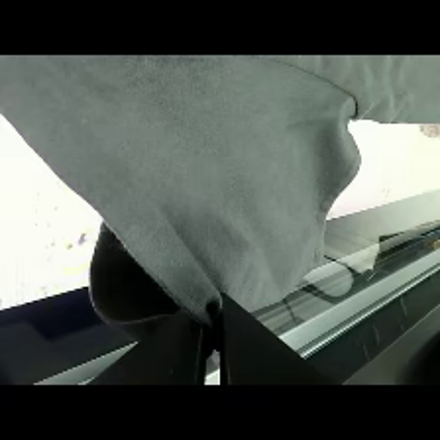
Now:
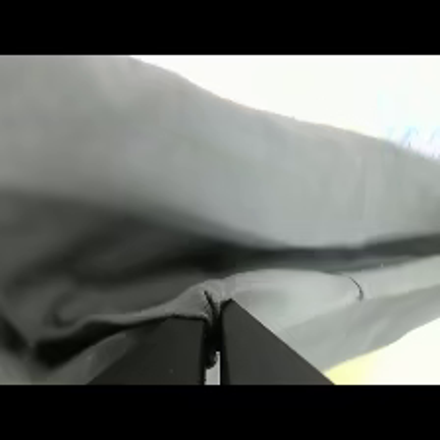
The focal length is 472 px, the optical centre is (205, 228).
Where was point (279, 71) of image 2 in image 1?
out of view
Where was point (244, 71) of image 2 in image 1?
out of view
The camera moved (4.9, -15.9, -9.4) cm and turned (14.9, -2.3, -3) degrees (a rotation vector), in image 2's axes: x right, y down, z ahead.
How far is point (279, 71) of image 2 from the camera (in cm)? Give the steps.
Match in image 1: out of view, so can't triangulate
Depth by eye ≈ 32.3 cm
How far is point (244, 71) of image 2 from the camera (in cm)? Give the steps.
Match in image 1: out of view, so can't triangulate
Depth by eye ≈ 30.1 cm
